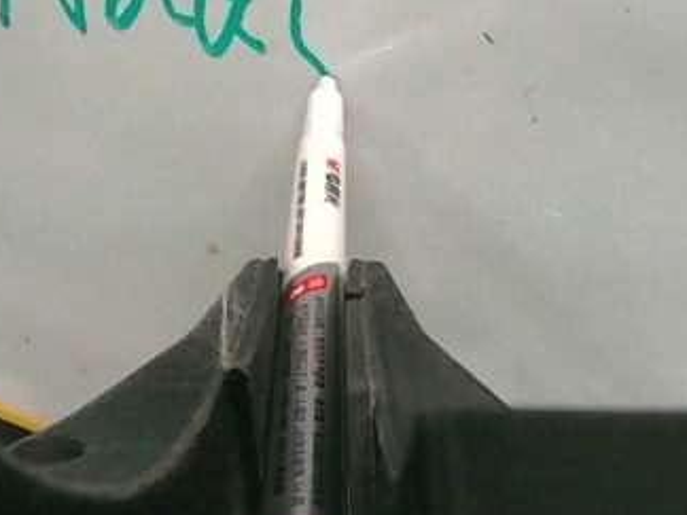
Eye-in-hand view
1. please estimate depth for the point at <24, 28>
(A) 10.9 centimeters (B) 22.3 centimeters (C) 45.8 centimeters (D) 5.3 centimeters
B
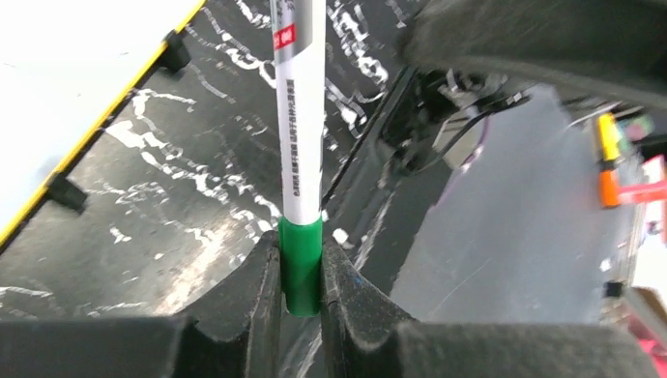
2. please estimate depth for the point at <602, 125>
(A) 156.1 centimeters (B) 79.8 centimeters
B
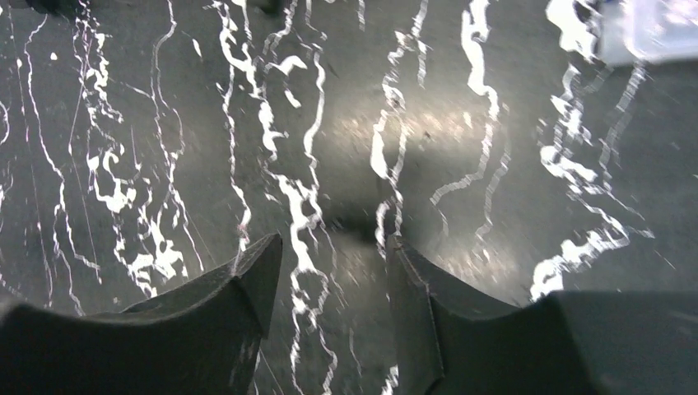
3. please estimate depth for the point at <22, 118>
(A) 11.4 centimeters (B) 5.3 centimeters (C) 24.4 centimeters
C
